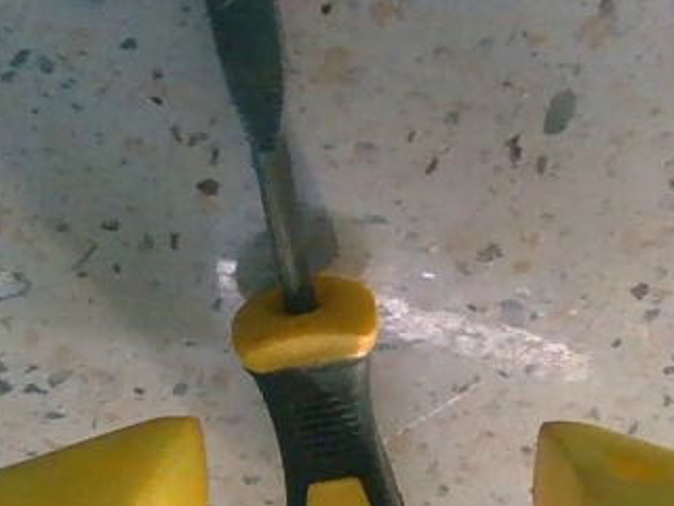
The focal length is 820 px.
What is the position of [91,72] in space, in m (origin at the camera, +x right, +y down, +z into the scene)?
(-0.026, -0.019, 0.086)

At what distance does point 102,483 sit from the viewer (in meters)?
0.077

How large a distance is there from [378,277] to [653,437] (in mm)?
51

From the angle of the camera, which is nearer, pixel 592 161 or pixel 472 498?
pixel 592 161

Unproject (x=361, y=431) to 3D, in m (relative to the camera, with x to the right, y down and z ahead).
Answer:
(0.003, 0.021, 0.102)

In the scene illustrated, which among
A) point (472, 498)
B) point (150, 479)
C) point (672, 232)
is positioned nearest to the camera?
point (150, 479)

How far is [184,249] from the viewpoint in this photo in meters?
0.099

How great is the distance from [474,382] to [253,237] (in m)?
0.038

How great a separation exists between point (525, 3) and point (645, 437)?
69 millimetres

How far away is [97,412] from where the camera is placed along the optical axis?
0.111 metres

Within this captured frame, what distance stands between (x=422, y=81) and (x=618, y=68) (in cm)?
2.2

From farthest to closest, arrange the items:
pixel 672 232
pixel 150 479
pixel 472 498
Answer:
pixel 472 498
pixel 672 232
pixel 150 479

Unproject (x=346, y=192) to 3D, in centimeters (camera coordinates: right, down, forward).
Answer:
(0.1, -0.7, 9.6)

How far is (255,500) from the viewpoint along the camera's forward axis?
0.123 meters

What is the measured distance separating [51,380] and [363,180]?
4.8cm

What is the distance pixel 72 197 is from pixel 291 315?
0.028 m

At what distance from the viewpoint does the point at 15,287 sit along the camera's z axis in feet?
0.328

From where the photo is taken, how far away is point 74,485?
0.077 m

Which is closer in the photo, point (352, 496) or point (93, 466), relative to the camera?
point (93, 466)

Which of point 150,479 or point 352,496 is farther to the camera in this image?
point 352,496

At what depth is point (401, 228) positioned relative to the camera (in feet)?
0.325

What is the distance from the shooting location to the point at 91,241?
0.097m

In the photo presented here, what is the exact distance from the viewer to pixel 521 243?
3.99 inches
